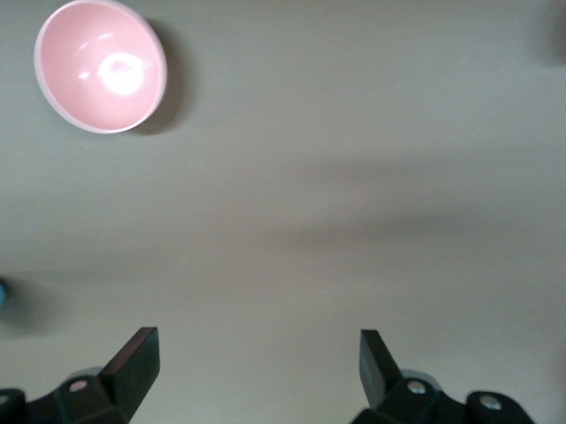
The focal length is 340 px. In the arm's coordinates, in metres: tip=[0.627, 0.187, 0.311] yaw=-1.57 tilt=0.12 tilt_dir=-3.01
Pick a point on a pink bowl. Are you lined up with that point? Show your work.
Pink bowl: at (99, 57)
Where the gripper would land: (271, 204)
Offset right in the picture ≈ -0.202 m
Offset up in the picture ≈ 0.186 m
Picture right, in the arm's axes = (cos(yaw), sin(yaw)) = (cos(-1.57), sin(-1.57)) = (0.001, -1.000)
Picture up, in the arm's axes = (-sin(yaw), cos(yaw)) = (1.000, 0.001)
Move = offset right × picture right + offset up × picture up = -0.202 × (0.001, -1.000) + 0.186 × (1.000, 0.001) = (0.186, 0.202) m
New position = tip + move = (0.627, 0.187) + (0.186, 0.202) = (0.813, 0.389) m
Length of the move = √(0.186² + 0.202²) = 0.275 m
Lined up (within 0.02 m)? 0.275 ≥ 0.02, so no
